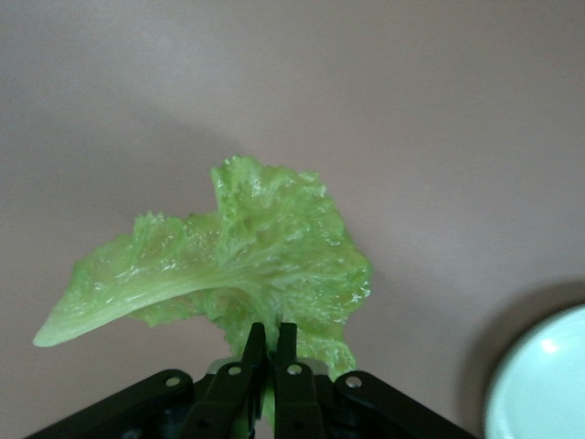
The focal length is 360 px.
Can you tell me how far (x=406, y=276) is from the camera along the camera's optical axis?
289mm

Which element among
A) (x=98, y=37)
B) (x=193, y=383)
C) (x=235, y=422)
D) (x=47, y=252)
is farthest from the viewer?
(x=47, y=252)

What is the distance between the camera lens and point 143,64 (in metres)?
0.25

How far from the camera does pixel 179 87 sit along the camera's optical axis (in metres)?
0.25

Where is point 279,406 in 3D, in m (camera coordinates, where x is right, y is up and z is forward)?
(-0.004, -0.049, 0.093)

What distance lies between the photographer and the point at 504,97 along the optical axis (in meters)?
0.27

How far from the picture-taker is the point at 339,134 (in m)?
0.27

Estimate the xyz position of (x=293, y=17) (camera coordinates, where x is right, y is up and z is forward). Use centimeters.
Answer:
(-0.1, 14.7, 25.1)

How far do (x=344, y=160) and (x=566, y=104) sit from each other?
181mm

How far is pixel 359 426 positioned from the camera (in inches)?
4.19

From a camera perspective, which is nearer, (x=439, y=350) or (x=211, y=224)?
(x=211, y=224)

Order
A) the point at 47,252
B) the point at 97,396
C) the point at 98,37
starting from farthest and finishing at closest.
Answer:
the point at 97,396 > the point at 47,252 > the point at 98,37

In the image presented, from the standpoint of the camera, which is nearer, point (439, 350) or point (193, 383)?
point (193, 383)

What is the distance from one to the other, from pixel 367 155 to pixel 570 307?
0.22 meters

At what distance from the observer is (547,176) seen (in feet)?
0.93

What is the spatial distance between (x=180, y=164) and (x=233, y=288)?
0.14 meters

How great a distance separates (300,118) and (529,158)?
0.610 feet

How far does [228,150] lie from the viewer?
263 mm

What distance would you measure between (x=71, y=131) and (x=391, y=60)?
0.782 ft

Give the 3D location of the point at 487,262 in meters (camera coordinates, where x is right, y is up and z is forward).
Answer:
(0.159, -0.033, 0.292)

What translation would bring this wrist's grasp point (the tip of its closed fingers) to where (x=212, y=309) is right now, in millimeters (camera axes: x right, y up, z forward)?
(-29, 22, 2)

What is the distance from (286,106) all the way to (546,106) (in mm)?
203

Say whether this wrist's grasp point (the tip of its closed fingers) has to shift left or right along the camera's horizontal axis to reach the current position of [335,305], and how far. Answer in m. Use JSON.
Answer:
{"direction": "right", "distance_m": 0.031}

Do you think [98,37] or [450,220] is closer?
[98,37]

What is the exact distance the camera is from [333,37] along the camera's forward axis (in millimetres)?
255

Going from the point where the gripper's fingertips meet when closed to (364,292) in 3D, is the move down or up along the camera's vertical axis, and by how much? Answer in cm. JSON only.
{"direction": "up", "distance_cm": 2.7}

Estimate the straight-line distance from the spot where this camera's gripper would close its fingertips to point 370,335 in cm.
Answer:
15.3
